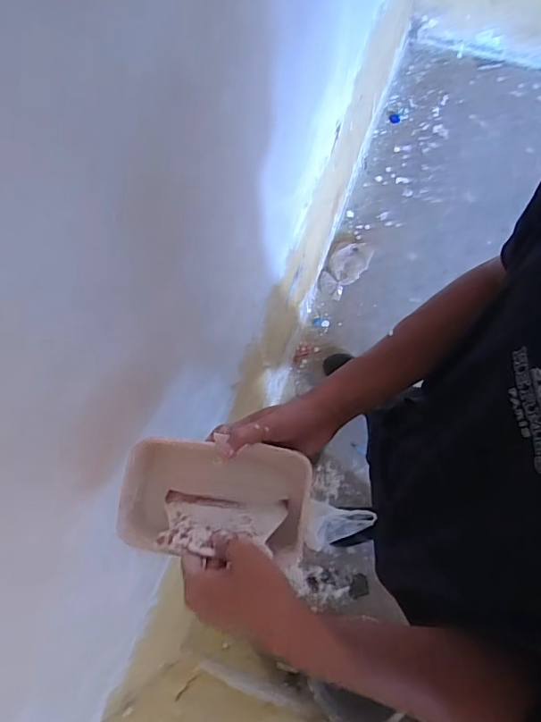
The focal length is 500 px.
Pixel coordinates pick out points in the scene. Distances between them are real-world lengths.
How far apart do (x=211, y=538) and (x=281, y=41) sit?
0.787 meters

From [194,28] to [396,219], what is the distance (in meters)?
1.249

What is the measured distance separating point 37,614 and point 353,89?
132.2cm

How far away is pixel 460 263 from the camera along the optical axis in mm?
1721

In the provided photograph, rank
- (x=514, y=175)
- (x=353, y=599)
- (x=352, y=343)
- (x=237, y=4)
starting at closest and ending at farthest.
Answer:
(x=237, y=4), (x=353, y=599), (x=352, y=343), (x=514, y=175)

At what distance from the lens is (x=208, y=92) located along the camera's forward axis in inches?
30.82

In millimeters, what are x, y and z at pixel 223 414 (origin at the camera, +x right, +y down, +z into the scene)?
(-93, 105, 1001)

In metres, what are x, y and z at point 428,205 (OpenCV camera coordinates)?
(0.562, -0.555, 1.797)

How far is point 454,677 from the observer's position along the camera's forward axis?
0.406 m

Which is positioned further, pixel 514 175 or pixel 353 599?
pixel 514 175

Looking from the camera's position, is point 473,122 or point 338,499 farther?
point 473,122

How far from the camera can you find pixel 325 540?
1.409m

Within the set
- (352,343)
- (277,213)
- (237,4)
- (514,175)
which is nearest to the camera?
(237,4)

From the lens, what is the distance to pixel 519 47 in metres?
2.000

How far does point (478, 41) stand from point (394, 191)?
791 millimetres

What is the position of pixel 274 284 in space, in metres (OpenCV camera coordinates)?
(0.009, -0.170, 1.126)

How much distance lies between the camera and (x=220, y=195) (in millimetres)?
967

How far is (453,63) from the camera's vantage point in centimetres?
206.4

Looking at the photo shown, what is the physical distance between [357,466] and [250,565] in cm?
112.6

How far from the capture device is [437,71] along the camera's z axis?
2066mm

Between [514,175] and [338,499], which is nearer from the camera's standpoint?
[338,499]

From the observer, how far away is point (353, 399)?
1.766ft

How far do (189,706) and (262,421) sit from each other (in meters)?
0.853
